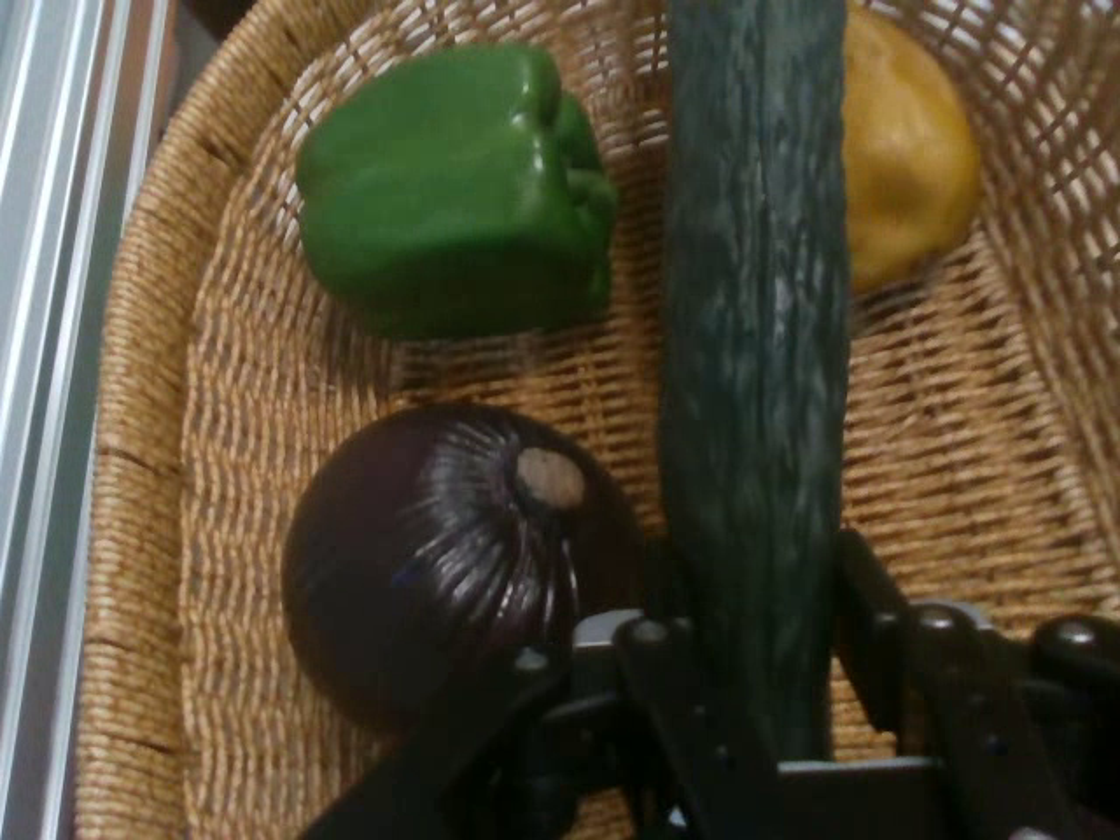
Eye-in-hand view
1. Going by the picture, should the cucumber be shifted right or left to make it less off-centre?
Left
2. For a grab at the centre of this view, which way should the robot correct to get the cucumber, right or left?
Right
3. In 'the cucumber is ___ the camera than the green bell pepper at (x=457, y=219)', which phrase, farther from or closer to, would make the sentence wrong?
Farther from
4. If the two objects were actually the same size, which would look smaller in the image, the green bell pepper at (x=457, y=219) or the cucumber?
The green bell pepper
